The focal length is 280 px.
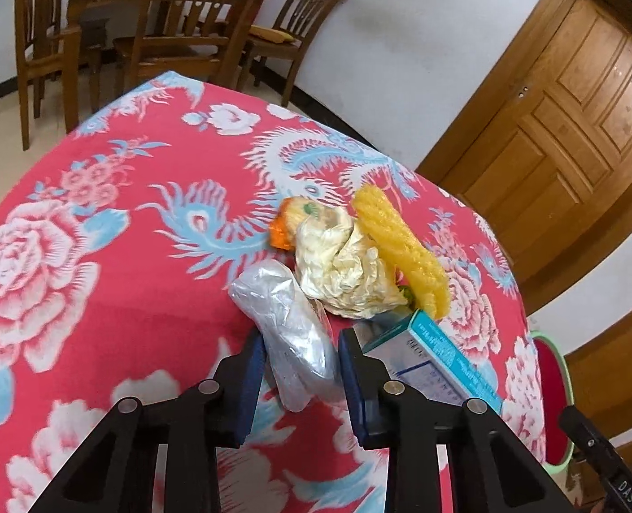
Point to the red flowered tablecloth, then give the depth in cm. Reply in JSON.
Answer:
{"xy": [86, 279], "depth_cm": 11.5}

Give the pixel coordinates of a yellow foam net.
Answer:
(400, 247)

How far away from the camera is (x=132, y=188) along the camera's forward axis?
0.532ft

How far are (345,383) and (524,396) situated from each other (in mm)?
265

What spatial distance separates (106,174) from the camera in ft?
0.519

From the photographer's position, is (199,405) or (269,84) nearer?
(199,405)

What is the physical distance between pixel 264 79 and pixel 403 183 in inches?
75.00

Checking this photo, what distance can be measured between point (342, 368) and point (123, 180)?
0.628ft

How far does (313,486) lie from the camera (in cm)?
10.5

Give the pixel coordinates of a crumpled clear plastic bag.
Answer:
(286,319)

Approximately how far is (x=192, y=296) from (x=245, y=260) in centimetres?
4.2

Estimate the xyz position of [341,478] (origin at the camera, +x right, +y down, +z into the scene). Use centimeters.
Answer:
(1.5, 11.8, 11.3)

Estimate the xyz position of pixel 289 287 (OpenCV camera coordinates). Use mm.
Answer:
(-11, 13, 116)

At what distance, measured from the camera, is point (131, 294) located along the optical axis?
0.125 metres

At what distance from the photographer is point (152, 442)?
0.057 m

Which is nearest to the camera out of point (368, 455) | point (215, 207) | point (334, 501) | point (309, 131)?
point (334, 501)

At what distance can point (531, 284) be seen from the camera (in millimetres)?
1162

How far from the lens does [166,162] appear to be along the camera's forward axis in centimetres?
19.0

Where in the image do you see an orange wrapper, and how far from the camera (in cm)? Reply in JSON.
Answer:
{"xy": [281, 226], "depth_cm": 17.7}

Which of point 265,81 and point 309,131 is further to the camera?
point 265,81

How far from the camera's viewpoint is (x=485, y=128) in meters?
1.190
